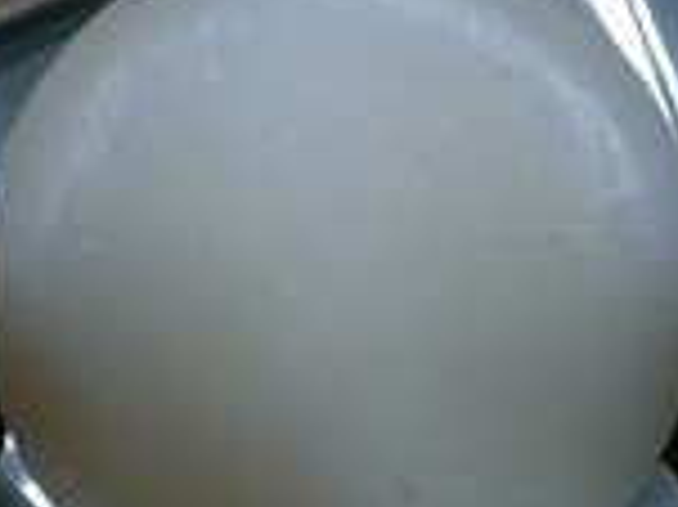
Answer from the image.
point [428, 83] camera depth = 7.5 centimeters
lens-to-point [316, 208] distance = 7.6 centimeters
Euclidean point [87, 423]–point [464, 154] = 3.9 centimeters
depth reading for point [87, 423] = 8.2 centimeters
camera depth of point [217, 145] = 7.4 centimeters
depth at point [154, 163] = 7.5 centimeters
